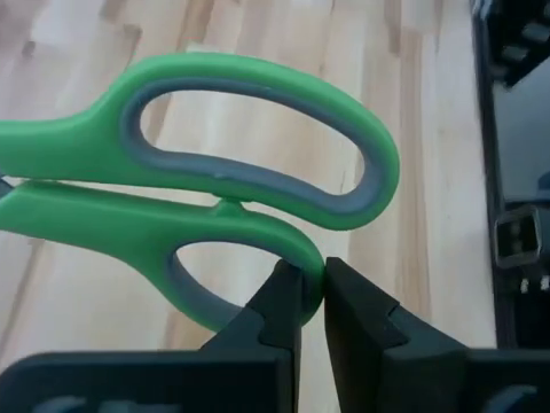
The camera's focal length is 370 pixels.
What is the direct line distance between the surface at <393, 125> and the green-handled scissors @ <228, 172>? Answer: It comes to 32.0 cm.
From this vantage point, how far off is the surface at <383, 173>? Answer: That's 9.0 cm.
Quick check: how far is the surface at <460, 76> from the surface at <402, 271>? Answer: I get 24.8 cm.
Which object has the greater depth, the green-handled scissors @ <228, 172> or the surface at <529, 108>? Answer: The surface at <529, 108>.
